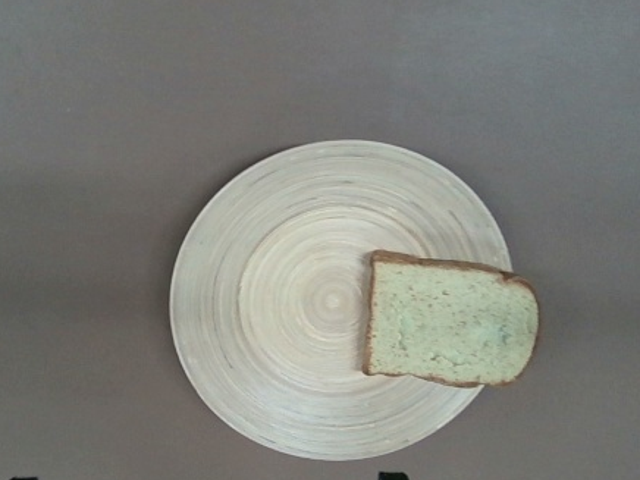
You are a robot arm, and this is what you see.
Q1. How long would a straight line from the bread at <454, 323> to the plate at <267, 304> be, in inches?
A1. about 7 inches

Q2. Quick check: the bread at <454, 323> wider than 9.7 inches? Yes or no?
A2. no

